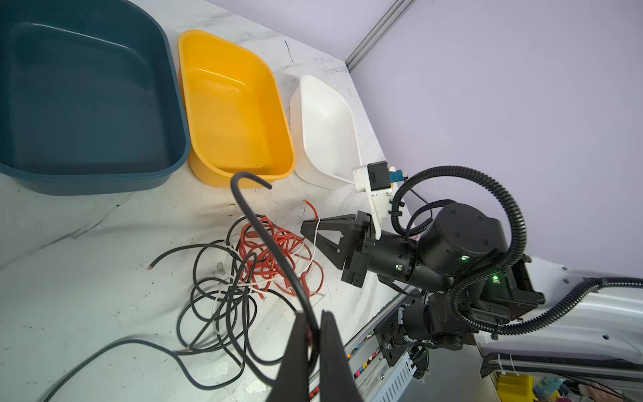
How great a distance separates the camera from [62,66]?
0.924 ft

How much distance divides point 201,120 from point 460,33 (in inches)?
27.95

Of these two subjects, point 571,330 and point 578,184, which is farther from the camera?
point 578,184

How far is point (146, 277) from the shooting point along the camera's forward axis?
263mm

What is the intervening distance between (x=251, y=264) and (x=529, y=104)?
2.342 feet

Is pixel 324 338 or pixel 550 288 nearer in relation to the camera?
pixel 324 338

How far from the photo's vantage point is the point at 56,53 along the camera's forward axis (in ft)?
0.92

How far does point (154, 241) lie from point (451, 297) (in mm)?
372

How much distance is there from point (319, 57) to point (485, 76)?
0.46 meters

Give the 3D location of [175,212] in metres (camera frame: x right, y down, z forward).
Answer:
(-0.189, 0.019, 0.306)

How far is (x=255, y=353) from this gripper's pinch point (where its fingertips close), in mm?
268

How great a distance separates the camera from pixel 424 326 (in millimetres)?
445

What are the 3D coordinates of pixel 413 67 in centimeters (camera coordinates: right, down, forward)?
(31.1, -38.8, 72.2)

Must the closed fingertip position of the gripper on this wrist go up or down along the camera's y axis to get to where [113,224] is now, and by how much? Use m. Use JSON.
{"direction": "up", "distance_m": 0.022}

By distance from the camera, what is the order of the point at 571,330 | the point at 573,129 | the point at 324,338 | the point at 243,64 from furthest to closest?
1. the point at 573,129
2. the point at 243,64
3. the point at 571,330
4. the point at 324,338

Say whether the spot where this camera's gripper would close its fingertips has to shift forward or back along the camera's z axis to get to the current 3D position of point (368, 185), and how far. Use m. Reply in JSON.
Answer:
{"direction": "forward", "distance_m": 0.191}

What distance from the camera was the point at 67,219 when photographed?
240 mm

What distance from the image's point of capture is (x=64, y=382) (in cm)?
20.2

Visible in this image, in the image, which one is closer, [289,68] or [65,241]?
[65,241]

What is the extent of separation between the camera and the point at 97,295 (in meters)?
0.23

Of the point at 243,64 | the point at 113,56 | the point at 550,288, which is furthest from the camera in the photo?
the point at 243,64

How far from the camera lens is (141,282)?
0.26 meters

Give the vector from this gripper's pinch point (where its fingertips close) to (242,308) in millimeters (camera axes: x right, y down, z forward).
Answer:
(-96, 87, 208)

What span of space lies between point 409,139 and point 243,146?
575mm

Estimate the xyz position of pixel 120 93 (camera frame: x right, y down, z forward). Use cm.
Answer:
(-27.0, -13.5, 31.2)

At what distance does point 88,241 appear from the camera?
0.24 meters

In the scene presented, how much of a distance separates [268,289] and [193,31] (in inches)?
15.38
